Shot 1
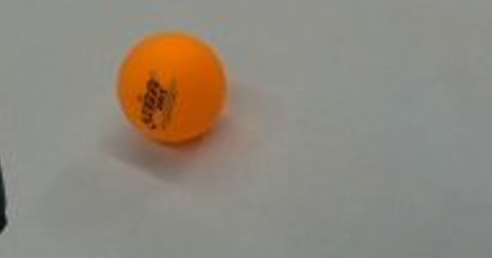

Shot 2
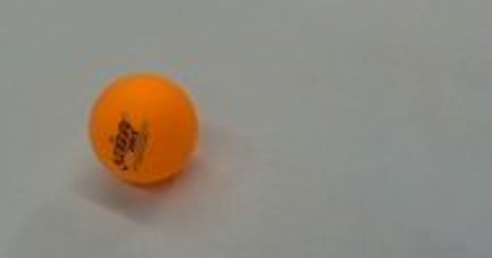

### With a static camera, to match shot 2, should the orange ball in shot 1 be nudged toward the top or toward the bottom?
toward the bottom

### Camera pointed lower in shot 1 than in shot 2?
yes

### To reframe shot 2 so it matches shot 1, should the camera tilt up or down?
down

